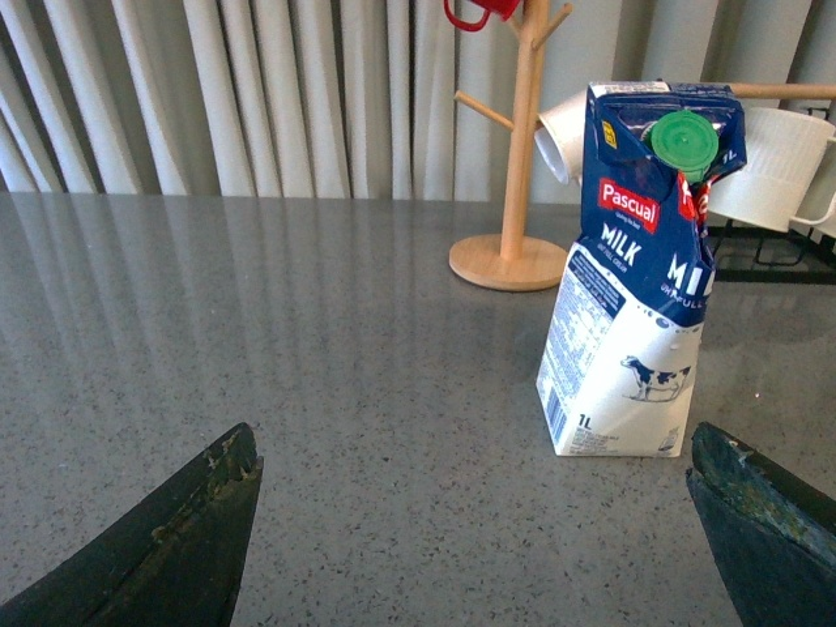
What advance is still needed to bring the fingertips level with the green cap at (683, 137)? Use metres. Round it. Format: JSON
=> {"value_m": 0.16}
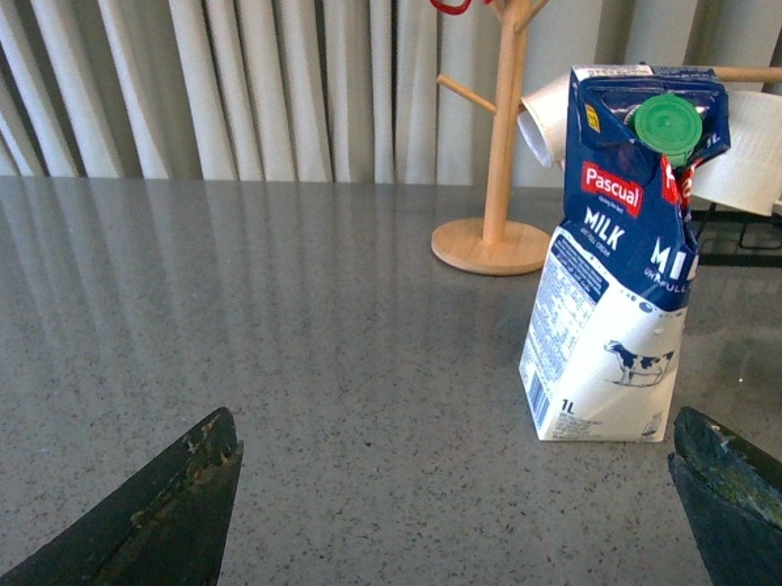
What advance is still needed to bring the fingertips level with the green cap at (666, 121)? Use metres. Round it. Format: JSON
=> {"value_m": 0.16}
